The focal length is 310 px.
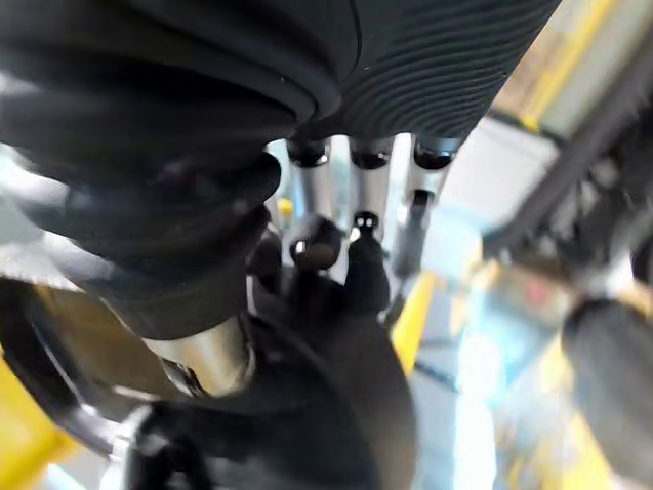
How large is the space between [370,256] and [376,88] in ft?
0.213

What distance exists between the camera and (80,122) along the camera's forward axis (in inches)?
1.61

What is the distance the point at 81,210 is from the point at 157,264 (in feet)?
0.052

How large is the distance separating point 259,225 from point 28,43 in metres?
0.047

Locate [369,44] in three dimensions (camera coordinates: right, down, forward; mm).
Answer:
(8, -39, 63)

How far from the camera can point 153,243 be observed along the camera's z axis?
0.192ft

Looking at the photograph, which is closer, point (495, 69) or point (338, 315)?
point (495, 69)

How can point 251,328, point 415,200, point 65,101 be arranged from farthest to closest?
point 415,200 > point 251,328 > point 65,101

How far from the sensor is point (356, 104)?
0.275ft

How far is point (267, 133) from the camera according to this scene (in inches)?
2.53

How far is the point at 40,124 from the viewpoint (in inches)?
1.63

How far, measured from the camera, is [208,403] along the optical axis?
0.114 meters

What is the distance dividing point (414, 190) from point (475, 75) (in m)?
0.060

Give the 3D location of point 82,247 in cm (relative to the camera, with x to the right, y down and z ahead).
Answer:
(-4.8, 0.1, 6.0)

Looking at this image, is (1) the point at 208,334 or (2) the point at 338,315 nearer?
(1) the point at 208,334

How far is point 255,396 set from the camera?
9.9 centimetres

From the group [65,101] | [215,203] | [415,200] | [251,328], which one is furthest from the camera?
[415,200]

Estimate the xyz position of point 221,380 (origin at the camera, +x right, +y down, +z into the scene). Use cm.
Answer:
(-2.8, 3.7, 8.2)

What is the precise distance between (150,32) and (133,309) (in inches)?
2.05

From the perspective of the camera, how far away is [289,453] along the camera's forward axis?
0.370 feet

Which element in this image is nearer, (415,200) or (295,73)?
(295,73)

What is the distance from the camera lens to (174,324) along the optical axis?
6.9 cm
